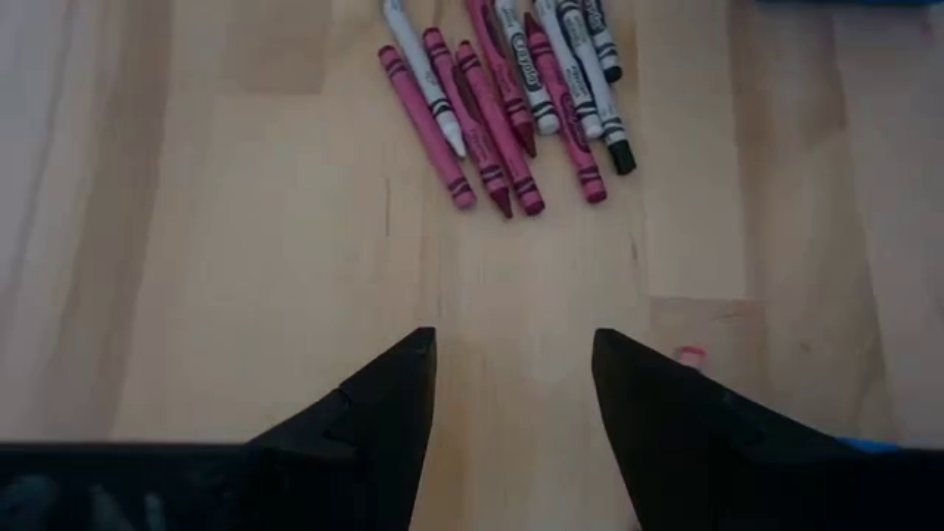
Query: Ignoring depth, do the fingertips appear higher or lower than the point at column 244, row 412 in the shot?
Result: higher
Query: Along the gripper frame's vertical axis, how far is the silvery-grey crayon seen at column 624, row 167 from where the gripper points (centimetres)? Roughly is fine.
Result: 3 centimetres up
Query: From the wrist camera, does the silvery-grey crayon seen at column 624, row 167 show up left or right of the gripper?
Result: right
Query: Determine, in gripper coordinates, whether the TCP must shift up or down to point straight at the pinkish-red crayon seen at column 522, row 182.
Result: up
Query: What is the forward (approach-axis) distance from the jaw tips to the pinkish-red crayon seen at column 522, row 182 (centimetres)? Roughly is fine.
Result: 10 centimetres
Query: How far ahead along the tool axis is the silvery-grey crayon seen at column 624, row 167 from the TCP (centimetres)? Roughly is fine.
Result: 10 centimetres
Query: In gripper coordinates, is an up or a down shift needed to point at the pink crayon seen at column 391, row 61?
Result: up
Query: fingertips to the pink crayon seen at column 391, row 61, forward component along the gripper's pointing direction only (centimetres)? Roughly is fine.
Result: 12 centimetres
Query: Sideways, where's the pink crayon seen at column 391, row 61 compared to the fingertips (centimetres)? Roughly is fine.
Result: 5 centimetres left
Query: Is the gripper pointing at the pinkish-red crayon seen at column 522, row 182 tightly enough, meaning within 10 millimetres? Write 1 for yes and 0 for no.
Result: 0
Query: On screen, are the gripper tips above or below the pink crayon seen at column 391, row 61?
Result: below
